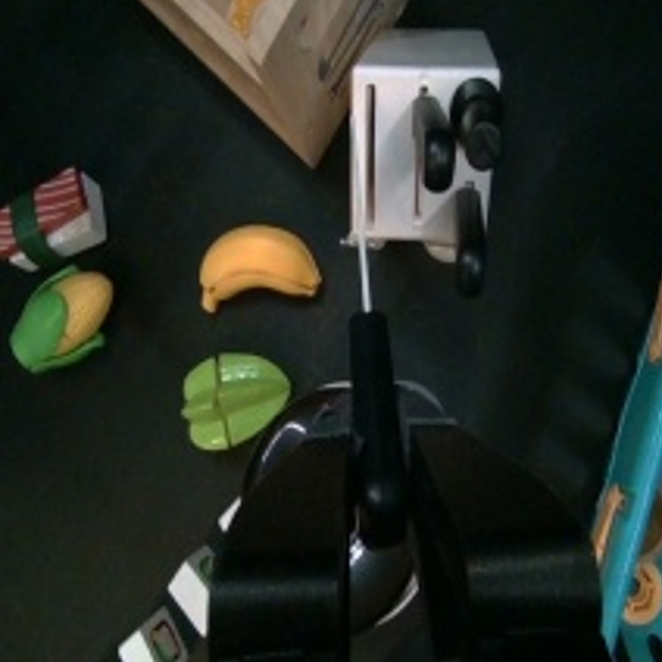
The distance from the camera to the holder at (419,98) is 22 cm.
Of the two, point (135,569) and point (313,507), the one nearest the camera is point (313,507).
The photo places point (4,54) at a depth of 44 cm.
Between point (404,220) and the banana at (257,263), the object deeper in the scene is the banana at (257,263).
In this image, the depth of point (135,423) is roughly 39 cm.
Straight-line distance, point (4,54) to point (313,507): 49 cm.
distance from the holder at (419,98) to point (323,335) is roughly 17 cm
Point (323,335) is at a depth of 36 cm.
